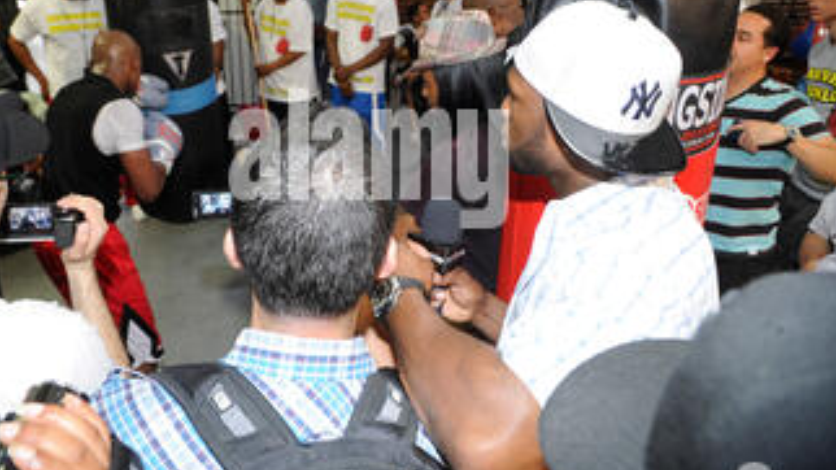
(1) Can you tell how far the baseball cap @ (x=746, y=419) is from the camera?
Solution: 49.3 cm
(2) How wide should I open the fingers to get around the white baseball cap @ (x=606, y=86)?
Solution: 18.2 cm
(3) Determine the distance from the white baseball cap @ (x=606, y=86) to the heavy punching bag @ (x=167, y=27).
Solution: 198.5 cm
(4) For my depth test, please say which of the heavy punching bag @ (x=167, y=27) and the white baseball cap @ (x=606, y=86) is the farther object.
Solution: The heavy punching bag
